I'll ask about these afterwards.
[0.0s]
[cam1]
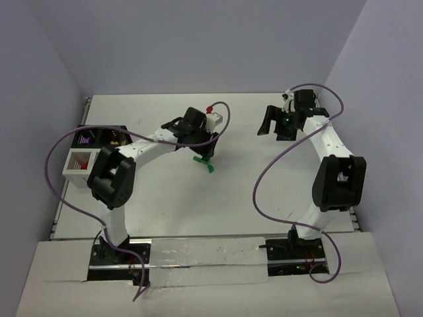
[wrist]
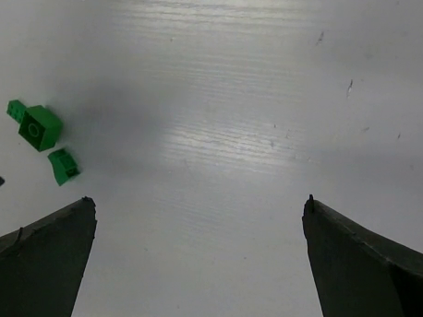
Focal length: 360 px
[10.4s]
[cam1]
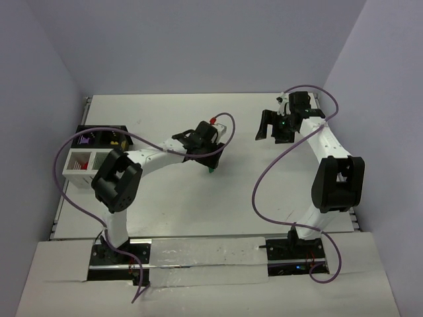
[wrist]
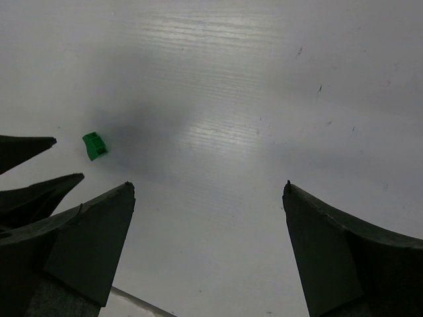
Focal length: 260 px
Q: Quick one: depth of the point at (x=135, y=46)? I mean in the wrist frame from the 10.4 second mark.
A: Somewhere near 27.3 cm.
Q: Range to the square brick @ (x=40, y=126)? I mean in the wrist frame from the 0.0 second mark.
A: I'd estimate 34.6 cm.
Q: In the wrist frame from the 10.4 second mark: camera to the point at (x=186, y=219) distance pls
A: I'd say 33.1 cm.
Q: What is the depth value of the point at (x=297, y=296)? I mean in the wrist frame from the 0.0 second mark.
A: I'd estimate 29.8 cm.
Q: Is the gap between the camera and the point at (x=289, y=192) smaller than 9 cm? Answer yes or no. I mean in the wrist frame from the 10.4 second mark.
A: No.
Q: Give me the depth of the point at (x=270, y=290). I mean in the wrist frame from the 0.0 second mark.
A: Looks like 30.9 cm.
